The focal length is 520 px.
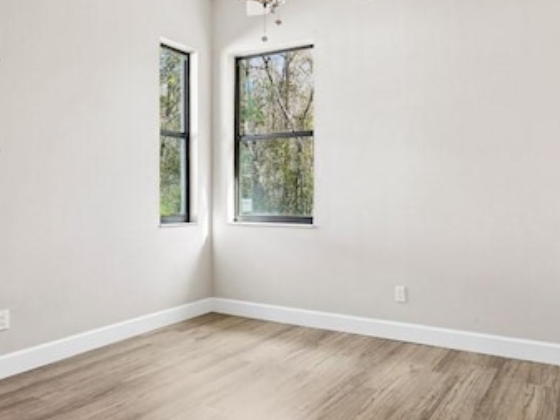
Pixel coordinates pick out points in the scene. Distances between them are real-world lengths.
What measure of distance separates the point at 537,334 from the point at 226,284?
265 cm

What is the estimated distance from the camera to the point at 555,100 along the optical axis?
3.28m

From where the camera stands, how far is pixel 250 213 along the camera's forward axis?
4852 millimetres

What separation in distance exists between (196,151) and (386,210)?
1.83 m

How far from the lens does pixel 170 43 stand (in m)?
4.46

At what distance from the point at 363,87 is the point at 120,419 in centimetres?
285

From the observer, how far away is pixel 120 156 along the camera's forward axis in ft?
13.2

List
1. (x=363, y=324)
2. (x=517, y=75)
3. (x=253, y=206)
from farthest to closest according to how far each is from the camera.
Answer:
1. (x=253, y=206)
2. (x=363, y=324)
3. (x=517, y=75)

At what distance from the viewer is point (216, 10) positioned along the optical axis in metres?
4.82

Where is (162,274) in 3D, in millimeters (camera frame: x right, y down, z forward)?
(-975, 538, 4406)

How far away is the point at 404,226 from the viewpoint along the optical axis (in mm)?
3894

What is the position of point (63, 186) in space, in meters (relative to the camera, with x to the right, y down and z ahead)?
(-1.46, -0.16, 3.61)

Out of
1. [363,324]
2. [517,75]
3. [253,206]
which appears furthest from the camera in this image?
[253,206]

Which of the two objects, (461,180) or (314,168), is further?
(314,168)

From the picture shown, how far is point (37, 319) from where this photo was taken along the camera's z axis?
3477 mm

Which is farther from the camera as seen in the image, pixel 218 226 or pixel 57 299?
pixel 218 226

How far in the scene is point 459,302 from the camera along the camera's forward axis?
3680 millimetres

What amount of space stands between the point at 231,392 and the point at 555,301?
2159 mm

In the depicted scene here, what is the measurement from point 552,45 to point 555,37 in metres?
0.06

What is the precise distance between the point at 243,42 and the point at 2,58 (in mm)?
2089

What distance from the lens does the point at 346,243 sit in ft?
13.7

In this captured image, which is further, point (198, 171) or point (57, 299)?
point (198, 171)

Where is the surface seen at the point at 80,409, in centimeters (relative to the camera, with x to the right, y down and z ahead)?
(-104, 104, 281)
